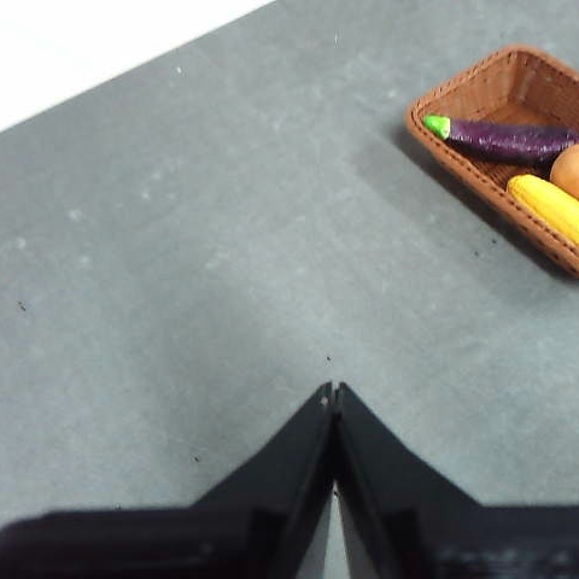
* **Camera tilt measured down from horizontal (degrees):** 58°
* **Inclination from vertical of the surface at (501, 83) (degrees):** 16°
